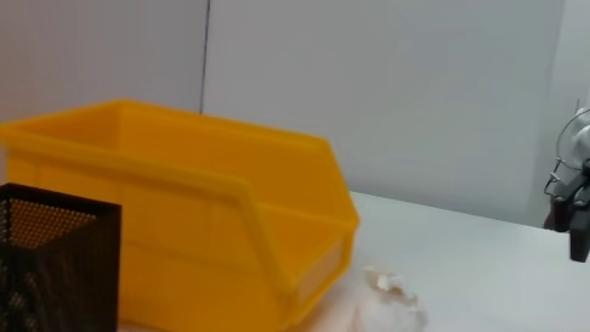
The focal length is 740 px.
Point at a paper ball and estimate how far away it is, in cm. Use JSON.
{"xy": [386, 316], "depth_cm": 49.7}
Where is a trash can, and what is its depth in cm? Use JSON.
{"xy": [183, 223], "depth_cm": 45.2}
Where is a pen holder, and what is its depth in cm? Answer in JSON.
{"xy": [55, 307], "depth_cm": 35.6}
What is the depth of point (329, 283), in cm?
51.9
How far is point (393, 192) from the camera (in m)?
0.866
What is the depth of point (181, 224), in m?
0.453
